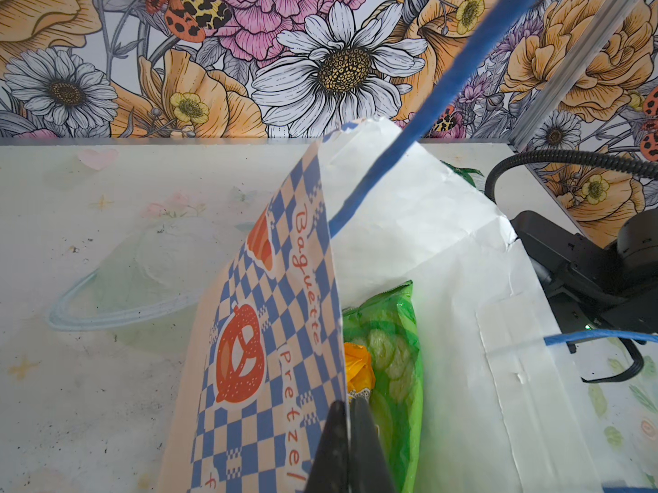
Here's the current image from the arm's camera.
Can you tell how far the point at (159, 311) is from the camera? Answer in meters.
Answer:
0.392 meters
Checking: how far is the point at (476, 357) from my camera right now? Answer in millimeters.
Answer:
222 millimeters
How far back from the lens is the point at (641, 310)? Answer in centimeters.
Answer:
20.6 centimeters
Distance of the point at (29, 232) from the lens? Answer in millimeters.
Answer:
421 millimeters
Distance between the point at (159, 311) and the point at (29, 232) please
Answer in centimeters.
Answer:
20.1 centimeters
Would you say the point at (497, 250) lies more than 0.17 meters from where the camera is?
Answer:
Yep
